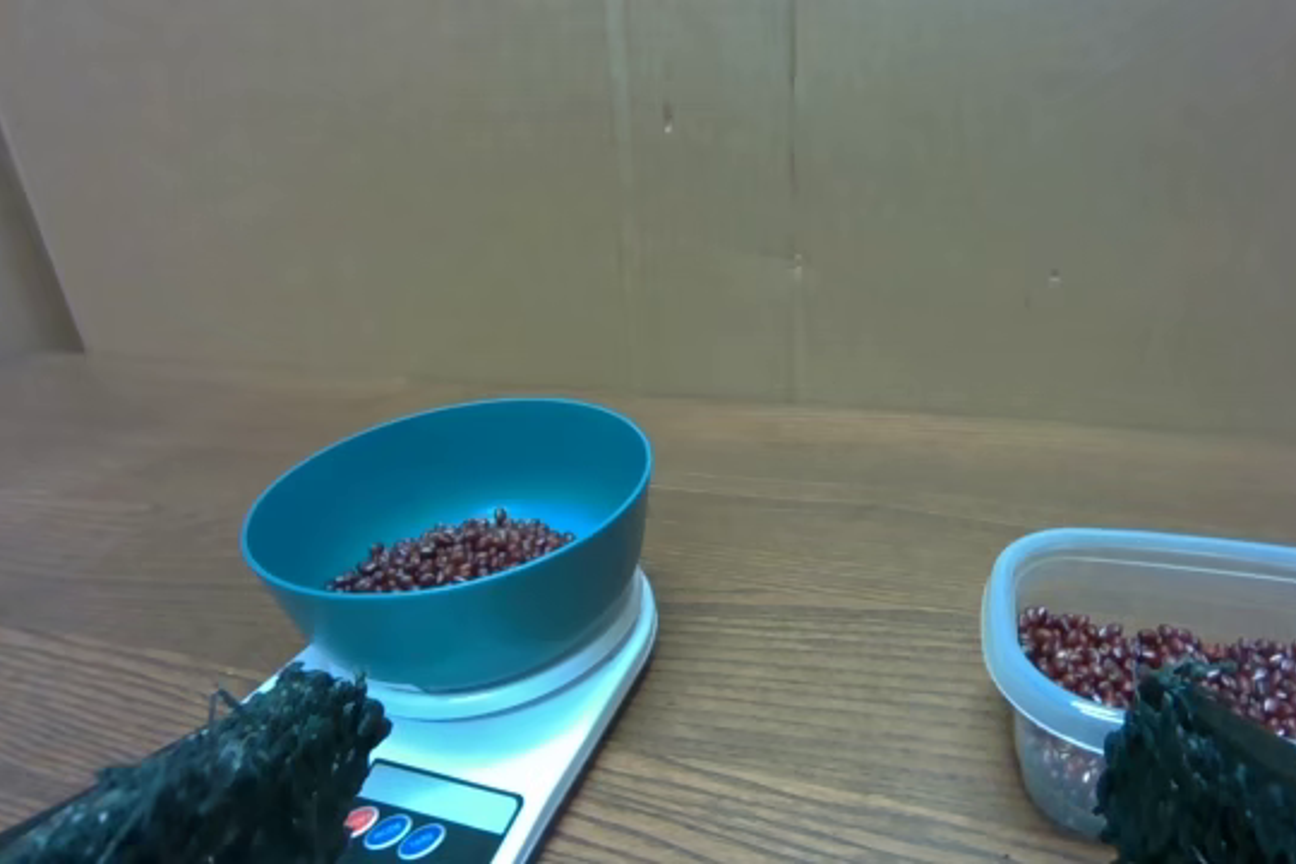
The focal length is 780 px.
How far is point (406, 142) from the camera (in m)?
0.66
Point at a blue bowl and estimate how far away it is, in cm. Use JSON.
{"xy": [541, 457], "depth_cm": 40.8}
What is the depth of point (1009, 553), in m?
0.32
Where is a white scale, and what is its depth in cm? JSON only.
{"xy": [481, 757], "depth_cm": 29.7}
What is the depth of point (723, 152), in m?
0.59
